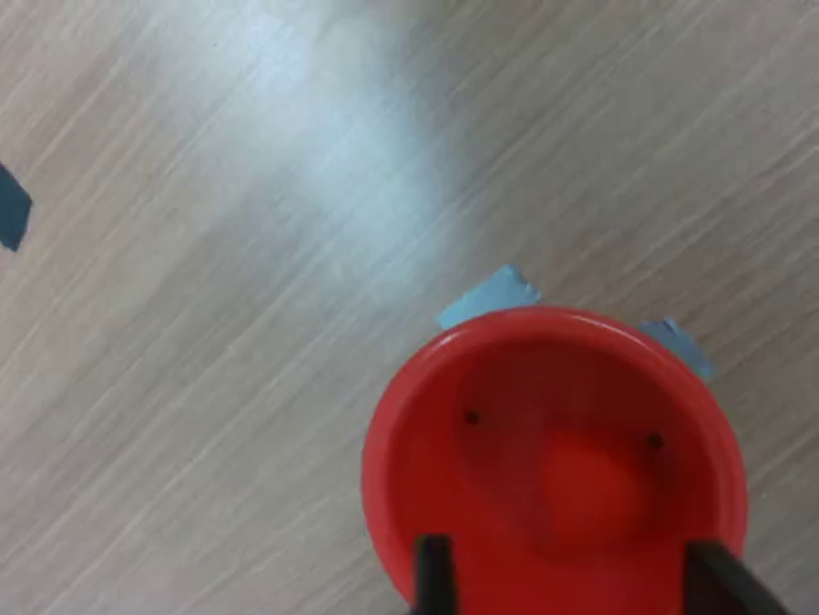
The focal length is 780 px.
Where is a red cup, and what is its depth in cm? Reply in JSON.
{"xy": [550, 449], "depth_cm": 26.5}
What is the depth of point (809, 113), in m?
0.24
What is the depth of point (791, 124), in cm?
24.0
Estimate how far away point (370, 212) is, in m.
0.28
